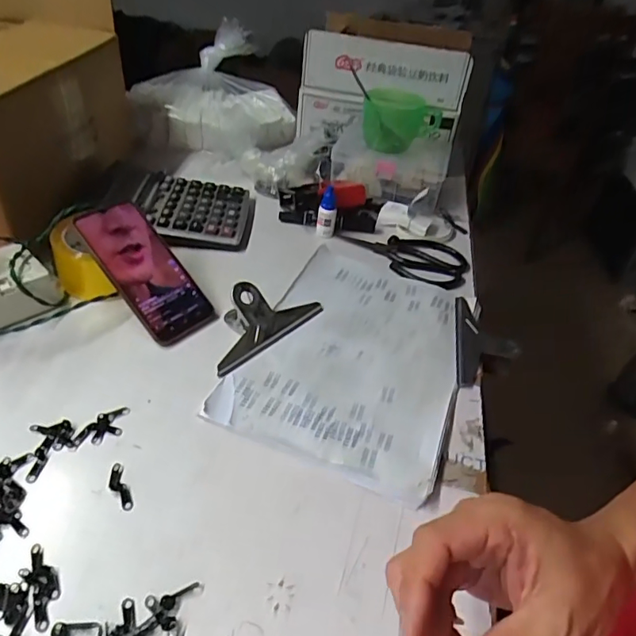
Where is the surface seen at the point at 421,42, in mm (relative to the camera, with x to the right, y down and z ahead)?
(163, -435, 808)

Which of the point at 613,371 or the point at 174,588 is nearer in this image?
the point at 174,588

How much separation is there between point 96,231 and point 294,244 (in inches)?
10.73

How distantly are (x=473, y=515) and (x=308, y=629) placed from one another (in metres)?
0.164

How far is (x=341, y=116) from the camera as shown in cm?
89.1

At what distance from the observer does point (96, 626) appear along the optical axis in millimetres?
327

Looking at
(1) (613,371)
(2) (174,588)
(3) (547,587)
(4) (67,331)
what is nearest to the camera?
(3) (547,587)

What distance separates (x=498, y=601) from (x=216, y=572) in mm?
187

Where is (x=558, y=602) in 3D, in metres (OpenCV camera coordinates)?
(0.113, 0.133, 0.240)

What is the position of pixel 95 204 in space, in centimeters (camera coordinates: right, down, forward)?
(-31.9, -16.3, 73.5)

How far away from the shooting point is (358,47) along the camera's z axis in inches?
32.19

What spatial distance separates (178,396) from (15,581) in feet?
0.621

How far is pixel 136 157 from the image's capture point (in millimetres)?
834

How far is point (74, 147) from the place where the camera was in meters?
0.675

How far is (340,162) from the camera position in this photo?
78.0cm

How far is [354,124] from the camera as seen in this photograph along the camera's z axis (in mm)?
863

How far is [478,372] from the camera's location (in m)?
0.538

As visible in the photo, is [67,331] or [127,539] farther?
[67,331]

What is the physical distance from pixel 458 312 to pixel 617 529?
36.9 cm

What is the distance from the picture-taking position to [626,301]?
2042 millimetres

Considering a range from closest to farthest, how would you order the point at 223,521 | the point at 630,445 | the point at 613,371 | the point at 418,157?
1. the point at 223,521
2. the point at 418,157
3. the point at 630,445
4. the point at 613,371

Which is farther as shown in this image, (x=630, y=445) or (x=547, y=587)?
(x=630, y=445)

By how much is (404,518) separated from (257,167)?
58.6cm
